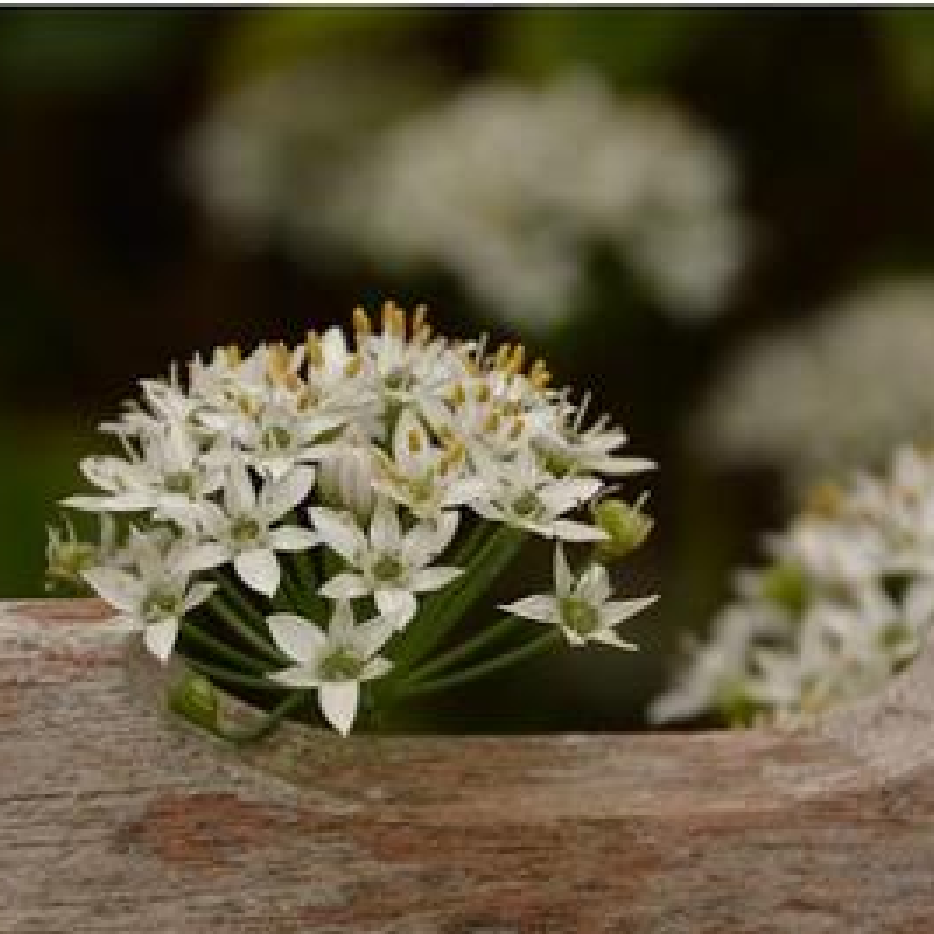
the white flower cluster near (x=351, y=508) longest visible dimension - 5.0 centimeters
